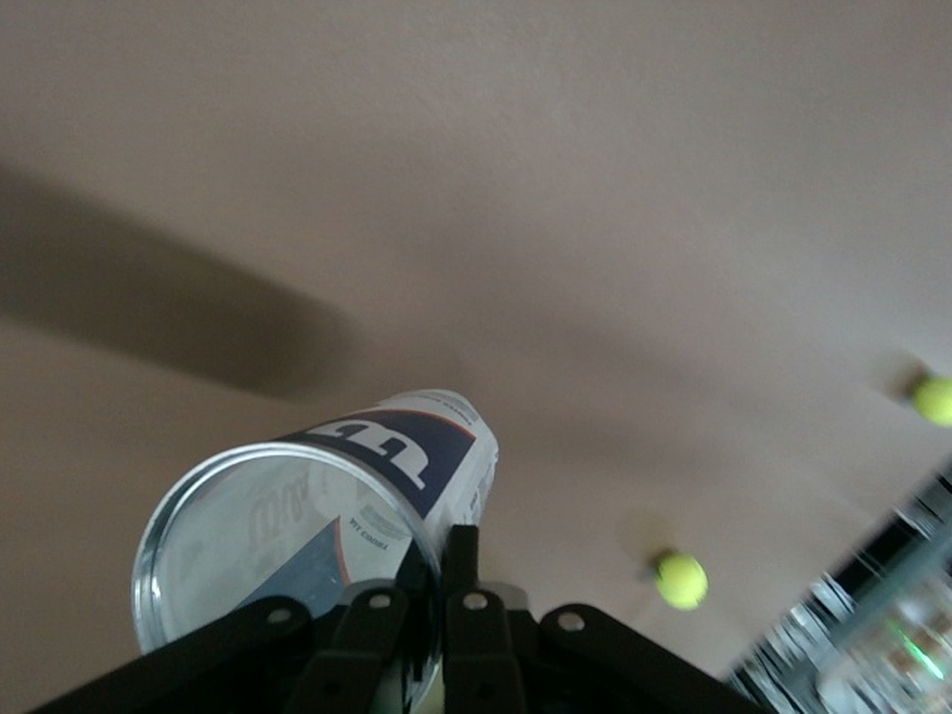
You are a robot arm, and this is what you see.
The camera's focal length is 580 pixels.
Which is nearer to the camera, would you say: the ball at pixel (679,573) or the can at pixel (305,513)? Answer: the can
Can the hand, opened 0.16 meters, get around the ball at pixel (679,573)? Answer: yes
